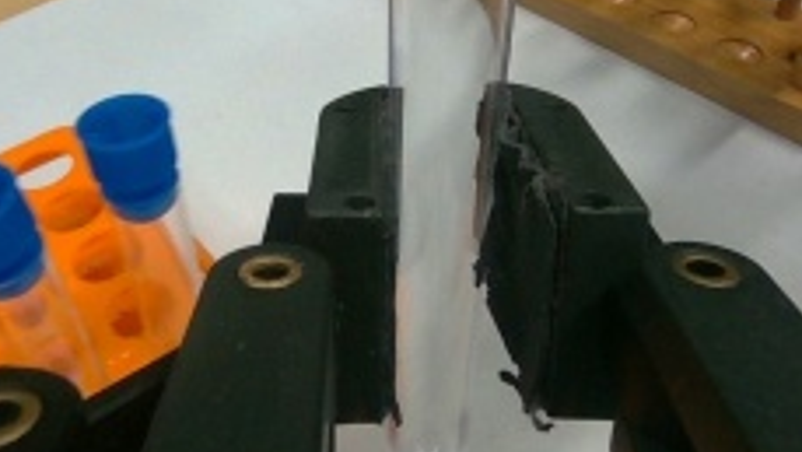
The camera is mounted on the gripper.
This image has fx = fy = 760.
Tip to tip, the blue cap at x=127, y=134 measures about 0.022 meters.
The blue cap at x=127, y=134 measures 0.014 meters across.
